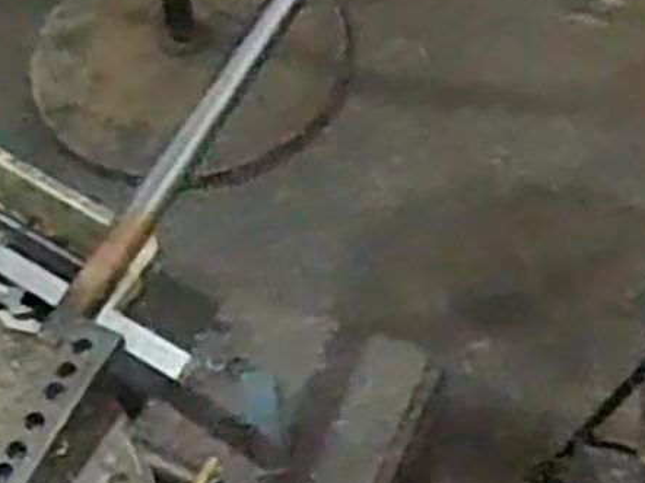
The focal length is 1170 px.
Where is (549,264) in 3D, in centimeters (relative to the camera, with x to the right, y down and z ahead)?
(27.8, 2.9, 144.5)

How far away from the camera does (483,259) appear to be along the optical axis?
1.422 metres

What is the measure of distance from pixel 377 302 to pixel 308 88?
1.254ft

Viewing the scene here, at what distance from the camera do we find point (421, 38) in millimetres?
1674

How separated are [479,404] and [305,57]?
57.2 cm

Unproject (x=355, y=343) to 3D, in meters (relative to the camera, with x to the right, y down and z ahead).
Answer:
(0.018, 0.055, 0.625)

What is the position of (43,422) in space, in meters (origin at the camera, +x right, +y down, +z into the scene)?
(-0.108, 0.070, 0.444)

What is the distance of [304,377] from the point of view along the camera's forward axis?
614mm

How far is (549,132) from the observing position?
166.7 centimetres

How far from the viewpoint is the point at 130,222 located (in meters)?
0.519

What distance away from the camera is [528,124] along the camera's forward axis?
65.80 inches

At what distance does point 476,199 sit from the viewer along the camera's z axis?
1447 mm

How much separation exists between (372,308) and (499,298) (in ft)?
0.503

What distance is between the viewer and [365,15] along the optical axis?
1666mm

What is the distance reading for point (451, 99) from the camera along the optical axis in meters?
1.678

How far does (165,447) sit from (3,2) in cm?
148.0
